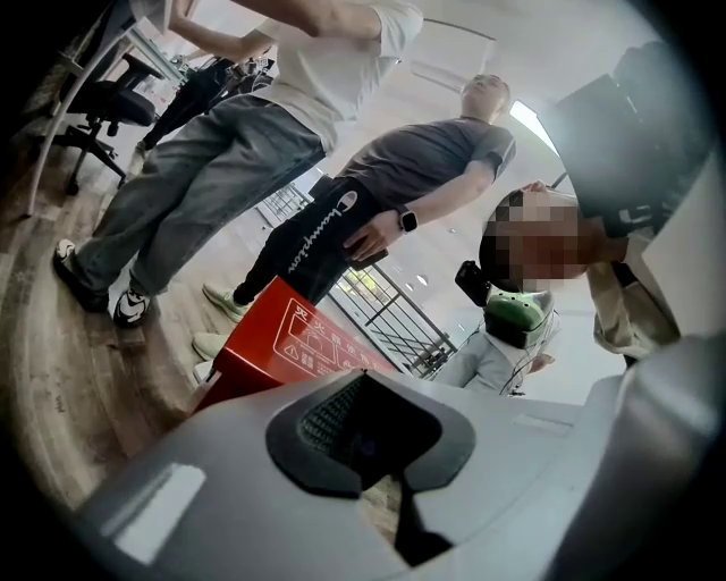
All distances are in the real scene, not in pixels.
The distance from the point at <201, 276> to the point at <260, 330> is 102.5 centimeters.
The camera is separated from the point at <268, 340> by 16.0 centimeters.
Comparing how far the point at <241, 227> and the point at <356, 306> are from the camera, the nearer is the point at <241, 227>.
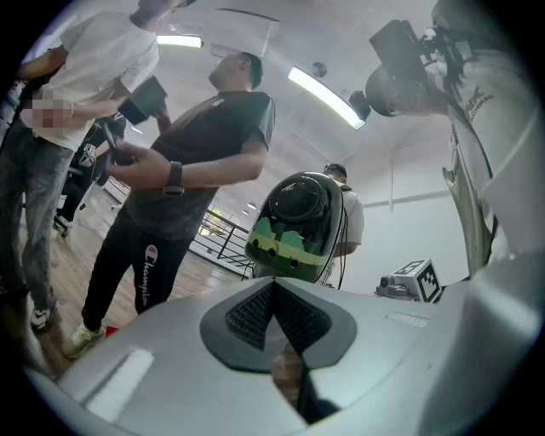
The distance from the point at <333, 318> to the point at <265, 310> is 5.9 centimeters.
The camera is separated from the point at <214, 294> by 7.3 centimeters.
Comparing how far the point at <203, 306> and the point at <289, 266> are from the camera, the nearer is the point at <203, 306>.
